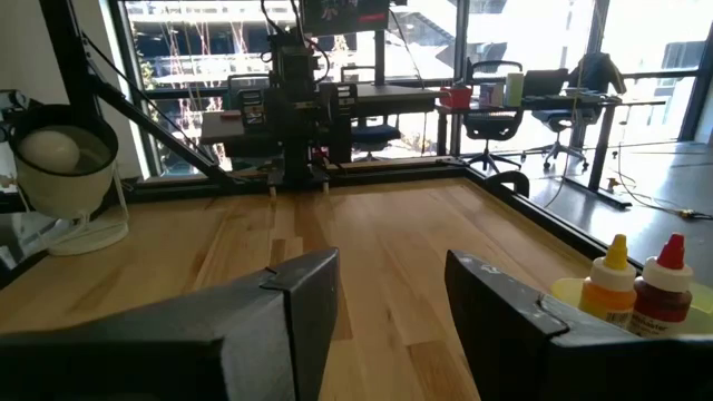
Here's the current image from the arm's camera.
Prompt: how far sideways is the small red-labelled bottle at 664,296 from the tool tip
No need to be exact.
Response: It comes to 8 in to the right.

Prompt: Check the wrist cam and decide if the hand goes up or down to aim at the small red-labelled bottle at 664,296.
Response: The gripper should go down.

Prompt: What's the approach-axis offset to the small red-labelled bottle at 664,296 from the fingertips? No need to be exact.
Response: That'd be 5 in.

